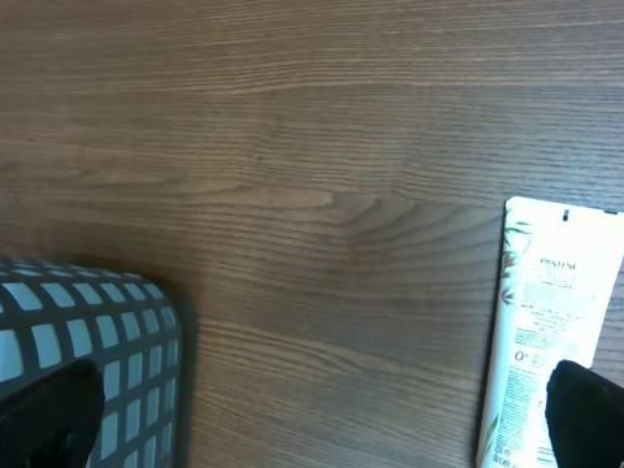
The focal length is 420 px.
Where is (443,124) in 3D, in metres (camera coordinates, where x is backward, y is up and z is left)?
(-0.317, 0.083, -0.100)

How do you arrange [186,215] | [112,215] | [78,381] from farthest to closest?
[112,215]
[186,215]
[78,381]

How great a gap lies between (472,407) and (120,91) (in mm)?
426

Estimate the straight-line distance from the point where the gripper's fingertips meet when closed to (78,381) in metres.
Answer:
0.048

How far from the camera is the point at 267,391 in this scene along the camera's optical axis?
0.361 metres

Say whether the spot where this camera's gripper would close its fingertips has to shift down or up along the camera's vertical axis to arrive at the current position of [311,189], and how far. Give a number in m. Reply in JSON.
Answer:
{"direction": "up", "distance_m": 0.071}

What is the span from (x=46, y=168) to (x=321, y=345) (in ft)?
1.153

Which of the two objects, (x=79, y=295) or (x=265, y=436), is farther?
(x=265, y=436)

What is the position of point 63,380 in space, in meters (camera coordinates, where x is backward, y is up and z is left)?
(-0.079, -0.027, 0.047)

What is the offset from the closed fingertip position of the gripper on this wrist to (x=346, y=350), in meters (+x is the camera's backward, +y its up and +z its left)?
(-0.243, -0.059, -0.027)

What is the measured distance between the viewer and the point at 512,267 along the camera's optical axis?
284 mm

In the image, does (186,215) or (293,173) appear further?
(186,215)

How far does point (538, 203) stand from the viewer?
0.956 ft

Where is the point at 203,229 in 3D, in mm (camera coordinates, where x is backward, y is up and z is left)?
(-386, 4, 98)

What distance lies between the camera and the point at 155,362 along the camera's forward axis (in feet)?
1.016

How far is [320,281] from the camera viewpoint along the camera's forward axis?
0.347 metres

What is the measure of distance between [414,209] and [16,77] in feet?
1.516

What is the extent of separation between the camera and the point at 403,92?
328 millimetres

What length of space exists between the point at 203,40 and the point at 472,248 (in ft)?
0.986

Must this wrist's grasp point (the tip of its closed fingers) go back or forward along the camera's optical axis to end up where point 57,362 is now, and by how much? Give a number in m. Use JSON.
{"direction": "forward", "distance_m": 0.130}

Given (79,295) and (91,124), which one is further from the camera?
(91,124)

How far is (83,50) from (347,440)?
1.497ft

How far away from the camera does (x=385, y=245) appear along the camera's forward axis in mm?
330

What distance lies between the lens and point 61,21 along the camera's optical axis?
1.479 ft

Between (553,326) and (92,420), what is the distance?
0.890 feet

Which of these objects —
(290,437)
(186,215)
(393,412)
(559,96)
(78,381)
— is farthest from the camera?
(186,215)

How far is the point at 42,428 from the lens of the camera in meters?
0.072
